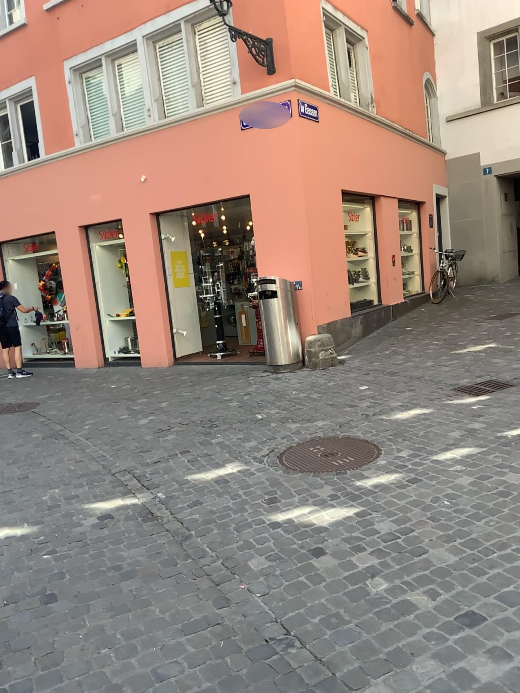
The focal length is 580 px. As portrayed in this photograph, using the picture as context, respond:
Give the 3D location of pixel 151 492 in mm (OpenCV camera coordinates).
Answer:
(-739, 1002, 3898)

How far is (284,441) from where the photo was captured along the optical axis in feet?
15.5

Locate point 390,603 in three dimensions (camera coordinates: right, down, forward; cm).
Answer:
(52, 104, 231)

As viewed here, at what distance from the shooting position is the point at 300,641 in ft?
7.09

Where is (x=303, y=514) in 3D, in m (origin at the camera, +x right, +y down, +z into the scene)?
(0.24, 0.97, 3.28)

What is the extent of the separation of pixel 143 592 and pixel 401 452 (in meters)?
2.10

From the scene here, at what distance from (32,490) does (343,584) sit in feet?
8.60

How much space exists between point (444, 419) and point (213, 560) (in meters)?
2.45

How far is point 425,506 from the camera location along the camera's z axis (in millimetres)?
3123

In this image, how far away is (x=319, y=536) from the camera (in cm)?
298

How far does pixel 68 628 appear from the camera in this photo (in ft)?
7.80

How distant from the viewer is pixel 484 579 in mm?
2371

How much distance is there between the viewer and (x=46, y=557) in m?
3.05

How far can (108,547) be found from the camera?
312 centimetres

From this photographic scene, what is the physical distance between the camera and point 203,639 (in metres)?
2.23

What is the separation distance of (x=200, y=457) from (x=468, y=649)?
111 inches
